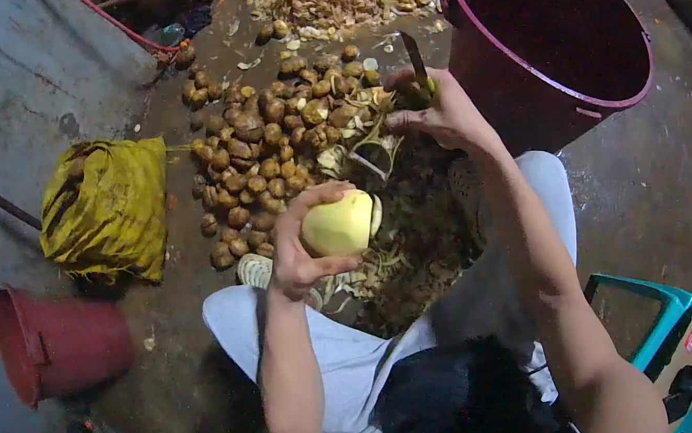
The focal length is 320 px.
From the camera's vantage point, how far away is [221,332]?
0.43m

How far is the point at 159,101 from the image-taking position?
1.15 m

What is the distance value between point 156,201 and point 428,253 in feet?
2.82

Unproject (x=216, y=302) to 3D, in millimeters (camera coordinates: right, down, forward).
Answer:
(-198, 135, 454)

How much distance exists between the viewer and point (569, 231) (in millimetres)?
390

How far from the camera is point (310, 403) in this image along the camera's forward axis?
0.38 m

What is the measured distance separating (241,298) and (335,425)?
0.25 meters

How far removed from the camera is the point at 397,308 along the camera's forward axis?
867mm

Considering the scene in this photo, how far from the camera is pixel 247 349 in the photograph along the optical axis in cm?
43.0

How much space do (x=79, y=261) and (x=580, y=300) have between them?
1.18 m

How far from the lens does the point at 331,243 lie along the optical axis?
0.32 meters

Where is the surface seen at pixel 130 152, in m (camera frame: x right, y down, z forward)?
(-0.714, -0.196, 0.867)

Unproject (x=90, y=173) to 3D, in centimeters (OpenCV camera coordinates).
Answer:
(-73.9, -10.5, 69.9)

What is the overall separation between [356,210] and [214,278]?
33.61 inches

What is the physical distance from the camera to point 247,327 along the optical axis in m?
0.44

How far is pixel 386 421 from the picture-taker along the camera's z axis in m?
0.43
